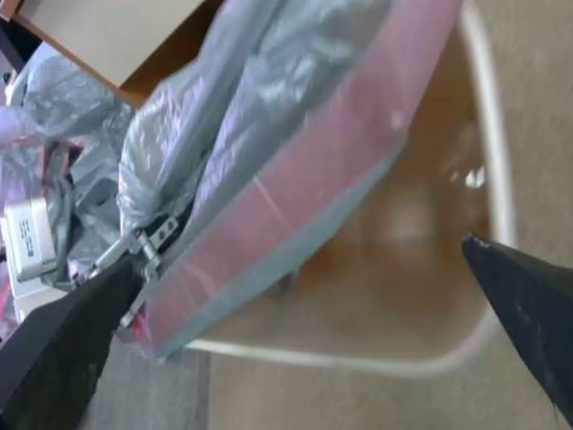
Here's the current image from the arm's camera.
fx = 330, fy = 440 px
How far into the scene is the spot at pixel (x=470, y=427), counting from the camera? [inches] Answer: About 15.8 in from the camera.
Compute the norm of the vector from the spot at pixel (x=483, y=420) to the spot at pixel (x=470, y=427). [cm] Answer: Roughly 1.5 cm.
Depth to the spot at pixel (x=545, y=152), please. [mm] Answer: Looks like 431 mm.
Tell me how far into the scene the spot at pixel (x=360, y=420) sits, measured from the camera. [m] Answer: I'd say 0.473 m.
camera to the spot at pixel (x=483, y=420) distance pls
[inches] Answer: Somewhere near 15.6 in.
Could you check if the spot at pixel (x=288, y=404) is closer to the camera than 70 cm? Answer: yes
